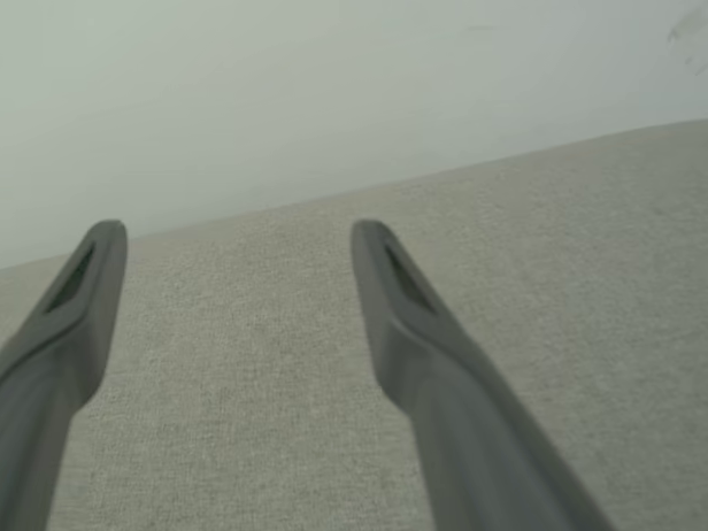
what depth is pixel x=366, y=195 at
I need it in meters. around 0.475 m
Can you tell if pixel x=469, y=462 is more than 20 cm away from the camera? no
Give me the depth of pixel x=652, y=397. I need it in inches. around 10.6 in
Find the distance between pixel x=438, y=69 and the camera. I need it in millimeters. around 603 mm
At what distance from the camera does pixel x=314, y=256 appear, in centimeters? around 39.4 cm
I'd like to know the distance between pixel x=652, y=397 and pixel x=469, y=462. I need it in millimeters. around 228 mm
